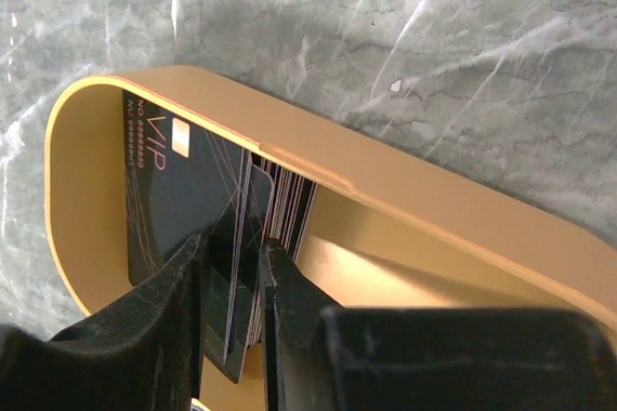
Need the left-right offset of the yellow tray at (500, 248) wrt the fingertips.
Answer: 5.6 centimeters to the right, roughly.
